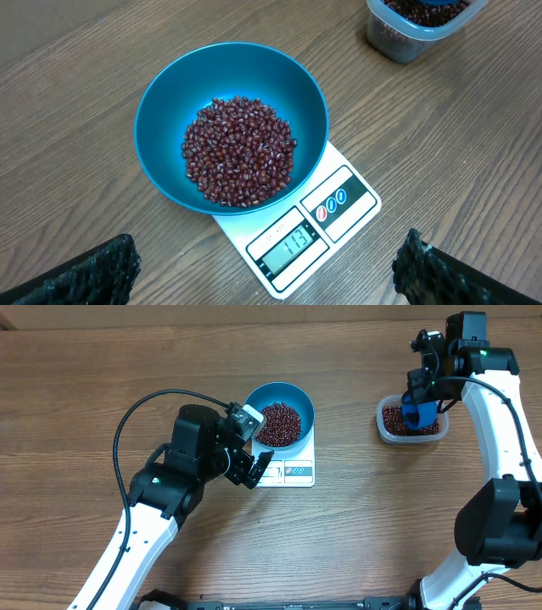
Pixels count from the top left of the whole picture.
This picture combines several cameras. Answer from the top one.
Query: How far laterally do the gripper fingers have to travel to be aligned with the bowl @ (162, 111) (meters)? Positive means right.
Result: -0.105
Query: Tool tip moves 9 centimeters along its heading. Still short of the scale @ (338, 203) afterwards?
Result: yes
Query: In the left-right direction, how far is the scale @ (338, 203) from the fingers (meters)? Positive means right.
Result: 0.072
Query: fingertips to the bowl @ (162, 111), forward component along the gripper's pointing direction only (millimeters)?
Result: 184
